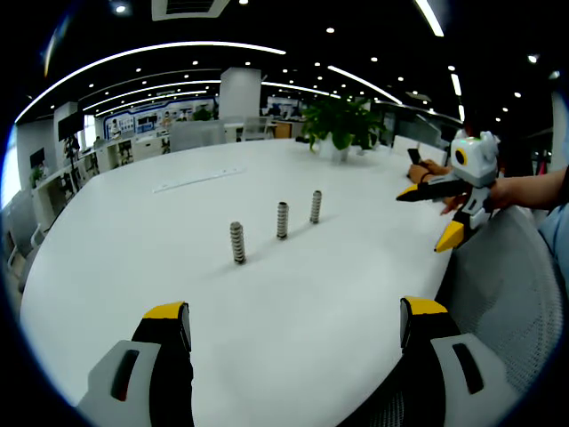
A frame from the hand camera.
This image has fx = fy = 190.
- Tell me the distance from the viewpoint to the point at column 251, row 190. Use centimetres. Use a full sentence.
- Seen from the camera, the point at column 251, row 190 lies at a depth of 44.4 centimetres.
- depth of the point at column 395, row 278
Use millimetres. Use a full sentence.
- From the viewpoint of this photo, the point at column 395, row 278 is 224 millimetres away.
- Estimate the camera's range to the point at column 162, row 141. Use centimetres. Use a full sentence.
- In this image, the depth of the point at column 162, row 141 is roughly 200.3 centimetres.
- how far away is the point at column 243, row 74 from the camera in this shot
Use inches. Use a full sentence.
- The point at column 243, row 74 is at a depth of 180.7 inches.
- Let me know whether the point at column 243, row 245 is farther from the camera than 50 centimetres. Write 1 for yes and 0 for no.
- 0
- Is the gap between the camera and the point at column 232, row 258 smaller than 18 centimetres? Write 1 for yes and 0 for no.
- 0
